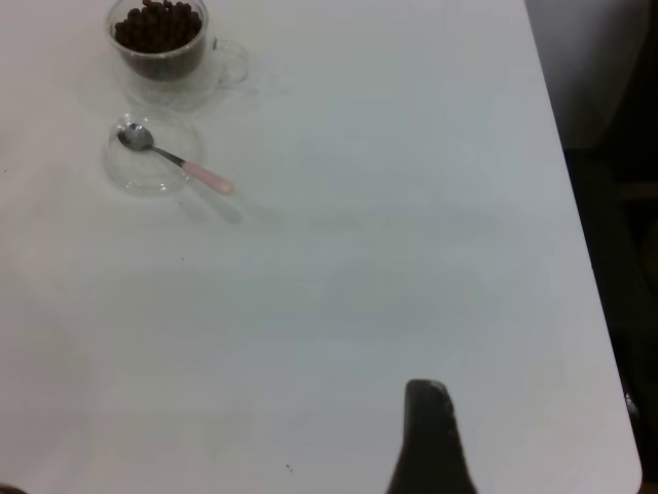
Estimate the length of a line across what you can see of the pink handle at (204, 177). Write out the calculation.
True size ≈ 5.2 cm
Opposite edges: (182, 166), (233, 191)
Size in the image = √((233 − 182)² + (191 − 166)²) = 57 px
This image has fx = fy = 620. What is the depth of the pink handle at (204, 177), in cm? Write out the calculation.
Distance from the camera = focal length × true size ÷ size in the image = 620 × 5.2 ÷ 57 = 56.6 cm
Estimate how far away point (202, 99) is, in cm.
58.9
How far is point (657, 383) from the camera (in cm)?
81.5
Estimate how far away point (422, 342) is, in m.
0.48
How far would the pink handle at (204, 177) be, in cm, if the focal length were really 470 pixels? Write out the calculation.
Distance from the camera = focal length × true size ÷ size in the image = 470 × 5.2 ÷ 57 = 42.9 cm
